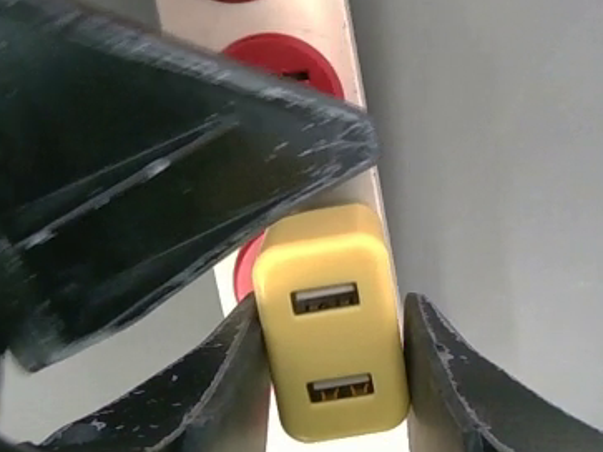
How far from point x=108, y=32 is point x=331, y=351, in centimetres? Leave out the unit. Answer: 7.2
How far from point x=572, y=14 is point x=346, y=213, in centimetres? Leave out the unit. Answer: 10.6
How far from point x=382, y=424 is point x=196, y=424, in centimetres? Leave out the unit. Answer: 6.0
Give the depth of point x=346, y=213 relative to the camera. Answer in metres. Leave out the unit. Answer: 0.137
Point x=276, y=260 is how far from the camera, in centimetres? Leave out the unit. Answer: 12.5
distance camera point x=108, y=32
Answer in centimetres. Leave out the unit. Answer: 12.1
